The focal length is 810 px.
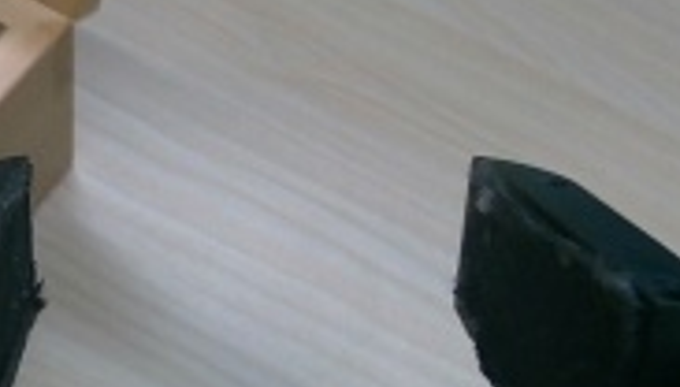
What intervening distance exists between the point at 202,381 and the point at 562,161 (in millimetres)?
164

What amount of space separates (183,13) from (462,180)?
12.4 cm

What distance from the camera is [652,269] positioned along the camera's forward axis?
0.08 m

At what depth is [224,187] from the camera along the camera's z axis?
27.8 centimetres

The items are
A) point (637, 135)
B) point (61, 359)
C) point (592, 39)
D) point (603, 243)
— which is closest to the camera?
point (603, 243)

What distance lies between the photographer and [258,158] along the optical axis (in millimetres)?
289

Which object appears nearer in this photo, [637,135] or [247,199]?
[247,199]

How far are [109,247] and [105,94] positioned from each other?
6.2 centimetres

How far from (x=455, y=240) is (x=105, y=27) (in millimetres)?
151

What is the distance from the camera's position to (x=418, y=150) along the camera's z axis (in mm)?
310

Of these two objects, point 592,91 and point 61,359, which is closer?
point 61,359

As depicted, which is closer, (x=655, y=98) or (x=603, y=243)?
(x=603, y=243)

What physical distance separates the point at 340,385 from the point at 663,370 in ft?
0.61

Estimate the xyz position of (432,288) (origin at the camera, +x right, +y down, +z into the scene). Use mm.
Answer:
(29, 31, 282)

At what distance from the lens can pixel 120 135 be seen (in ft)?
0.91

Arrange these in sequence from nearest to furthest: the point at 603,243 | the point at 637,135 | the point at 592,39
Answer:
the point at 603,243 < the point at 637,135 < the point at 592,39

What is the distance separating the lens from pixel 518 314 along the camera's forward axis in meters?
0.09

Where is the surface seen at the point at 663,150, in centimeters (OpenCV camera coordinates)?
(12.2, -1.7, 34.3)

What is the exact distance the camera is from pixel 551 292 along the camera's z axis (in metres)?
0.09

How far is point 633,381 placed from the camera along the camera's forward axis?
0.08 metres

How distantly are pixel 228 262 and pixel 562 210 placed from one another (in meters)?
0.18

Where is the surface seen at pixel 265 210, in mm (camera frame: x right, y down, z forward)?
(-26, 6, 278)

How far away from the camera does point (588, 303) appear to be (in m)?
0.08
